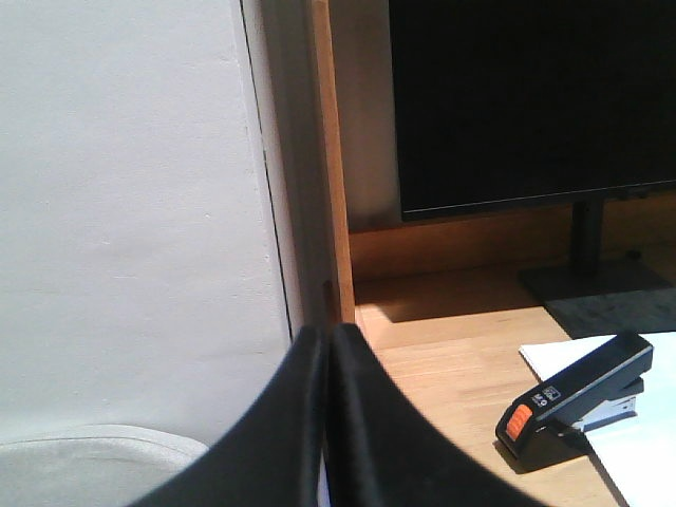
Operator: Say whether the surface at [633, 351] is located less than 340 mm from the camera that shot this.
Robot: No.
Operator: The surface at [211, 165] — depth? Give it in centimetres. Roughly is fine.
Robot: 48 cm.
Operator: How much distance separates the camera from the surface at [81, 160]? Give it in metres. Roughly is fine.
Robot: 0.46 m.
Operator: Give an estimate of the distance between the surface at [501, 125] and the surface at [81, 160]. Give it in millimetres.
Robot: 423 mm.
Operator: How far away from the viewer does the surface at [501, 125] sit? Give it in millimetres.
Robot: 571 mm.
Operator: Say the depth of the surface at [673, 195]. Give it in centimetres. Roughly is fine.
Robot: 79 cm.
